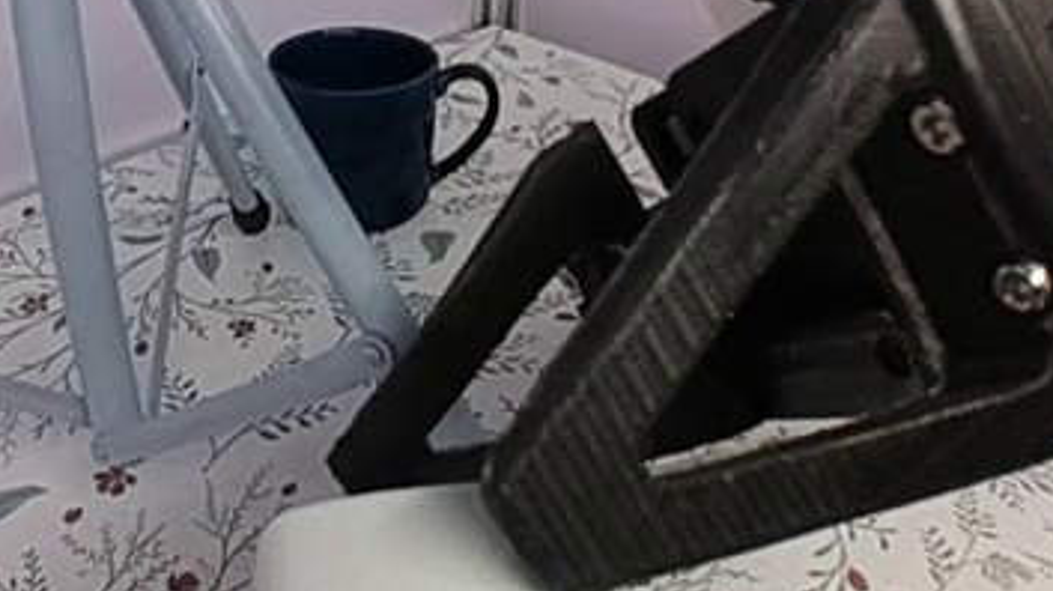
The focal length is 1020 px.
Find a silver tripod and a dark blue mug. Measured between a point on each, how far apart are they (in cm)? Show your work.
Silver tripod: at (210, 55), depth: about 23.0 cm
Dark blue mug: at (383, 159), depth: about 51.1 cm
Offset across the image: about 3.1 cm
Depth offset = 51.1 - 23.0 = 28.1 cm
Straight-line distance = sqrt(offset across the image^2 + depth offset^2) = sqrt(3.1^2 + 28.1^2) = 28.3 cm
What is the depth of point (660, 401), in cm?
9.5
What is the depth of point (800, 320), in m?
0.151
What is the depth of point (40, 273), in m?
0.486
